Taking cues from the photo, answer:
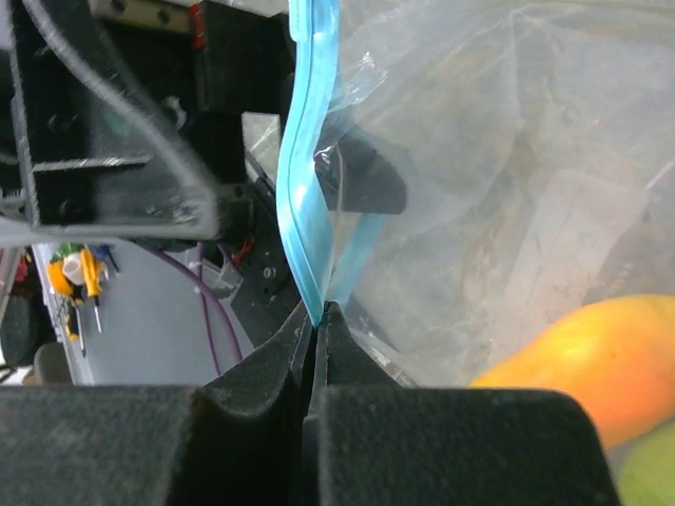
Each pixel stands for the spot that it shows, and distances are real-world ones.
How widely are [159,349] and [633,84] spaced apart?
58.8 cm

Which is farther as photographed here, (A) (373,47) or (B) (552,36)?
(A) (373,47)

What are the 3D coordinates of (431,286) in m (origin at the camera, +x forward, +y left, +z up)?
(0.344, -0.071, -0.025)

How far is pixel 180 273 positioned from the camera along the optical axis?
22.96 inches

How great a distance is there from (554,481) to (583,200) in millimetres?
286

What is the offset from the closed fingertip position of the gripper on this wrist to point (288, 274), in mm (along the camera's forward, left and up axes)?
(297, 42, -3)

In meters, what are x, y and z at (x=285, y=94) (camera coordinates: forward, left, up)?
(0.239, 0.027, 0.083)

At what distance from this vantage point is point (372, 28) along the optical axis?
1.319 ft

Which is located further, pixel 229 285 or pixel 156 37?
pixel 229 285

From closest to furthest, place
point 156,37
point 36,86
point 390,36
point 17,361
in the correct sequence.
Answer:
point 36,86 → point 156,37 → point 390,36 → point 17,361

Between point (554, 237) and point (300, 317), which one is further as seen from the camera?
point (554, 237)

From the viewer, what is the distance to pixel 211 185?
0.430 ft

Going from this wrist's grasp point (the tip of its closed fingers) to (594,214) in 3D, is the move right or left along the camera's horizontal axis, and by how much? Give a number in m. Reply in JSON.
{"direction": "right", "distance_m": 0.160}

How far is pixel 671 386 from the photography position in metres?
0.21

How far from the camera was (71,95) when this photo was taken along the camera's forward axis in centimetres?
16.0

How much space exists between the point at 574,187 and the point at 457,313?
0.374 feet

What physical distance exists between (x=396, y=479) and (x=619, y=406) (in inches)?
8.79

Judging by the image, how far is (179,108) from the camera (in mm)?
212

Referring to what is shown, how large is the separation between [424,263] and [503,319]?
73mm

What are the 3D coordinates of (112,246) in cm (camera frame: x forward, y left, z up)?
(74.6, 36.9, 1.1)

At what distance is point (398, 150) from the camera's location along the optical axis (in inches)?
14.74

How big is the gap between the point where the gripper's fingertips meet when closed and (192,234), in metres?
0.05

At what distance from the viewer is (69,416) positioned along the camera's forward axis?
32mm

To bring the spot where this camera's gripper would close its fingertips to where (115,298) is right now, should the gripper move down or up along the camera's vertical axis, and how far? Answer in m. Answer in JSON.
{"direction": "down", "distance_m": 0.055}

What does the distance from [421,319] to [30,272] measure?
1241 mm

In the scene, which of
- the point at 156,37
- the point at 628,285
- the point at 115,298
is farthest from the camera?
the point at 115,298

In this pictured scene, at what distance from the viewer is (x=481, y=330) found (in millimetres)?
315
